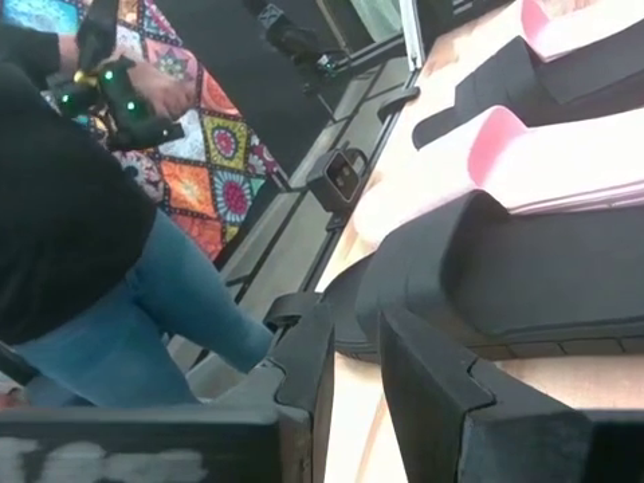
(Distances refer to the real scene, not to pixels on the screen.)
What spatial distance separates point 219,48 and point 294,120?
0.730 meters

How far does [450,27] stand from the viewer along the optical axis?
2.321 feet

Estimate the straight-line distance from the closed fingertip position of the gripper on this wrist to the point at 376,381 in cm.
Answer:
16.9

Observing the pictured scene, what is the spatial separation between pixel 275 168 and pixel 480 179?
9.044 feet

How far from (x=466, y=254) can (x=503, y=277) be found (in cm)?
2.2

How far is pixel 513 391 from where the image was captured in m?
0.064

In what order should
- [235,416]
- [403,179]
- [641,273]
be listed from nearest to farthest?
1. [235,416]
2. [641,273]
3. [403,179]

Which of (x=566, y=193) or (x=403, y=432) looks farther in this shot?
(x=566, y=193)

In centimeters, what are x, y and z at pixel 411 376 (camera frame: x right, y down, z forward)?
(1.7, 2.5, 8.2)

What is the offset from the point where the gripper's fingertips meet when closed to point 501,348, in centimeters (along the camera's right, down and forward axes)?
(7.7, 3.2, 10.1)

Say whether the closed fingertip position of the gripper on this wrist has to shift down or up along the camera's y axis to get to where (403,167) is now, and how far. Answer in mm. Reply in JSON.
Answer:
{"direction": "up", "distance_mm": 79}

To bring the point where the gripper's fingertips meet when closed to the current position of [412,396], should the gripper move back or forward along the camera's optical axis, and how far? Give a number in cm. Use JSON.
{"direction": "back", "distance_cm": 2.8}

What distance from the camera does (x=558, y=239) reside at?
0.233 meters

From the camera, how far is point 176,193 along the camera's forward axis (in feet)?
7.491

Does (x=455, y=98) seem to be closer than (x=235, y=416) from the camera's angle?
No

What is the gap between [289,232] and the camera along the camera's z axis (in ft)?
8.233

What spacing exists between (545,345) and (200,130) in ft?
8.253

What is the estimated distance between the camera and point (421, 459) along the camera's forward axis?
0.255 ft

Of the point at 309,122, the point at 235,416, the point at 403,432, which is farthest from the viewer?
the point at 309,122

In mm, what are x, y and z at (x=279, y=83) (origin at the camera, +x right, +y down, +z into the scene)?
(-300, -1116, 3095)

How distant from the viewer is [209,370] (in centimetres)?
173.8

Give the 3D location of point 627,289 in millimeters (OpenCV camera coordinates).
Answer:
(135, 21, 193)

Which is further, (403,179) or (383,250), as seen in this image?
(403,179)

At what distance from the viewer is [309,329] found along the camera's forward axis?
87 millimetres

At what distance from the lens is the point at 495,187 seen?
28.1cm

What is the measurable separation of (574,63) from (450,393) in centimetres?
38.6

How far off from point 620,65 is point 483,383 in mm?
355
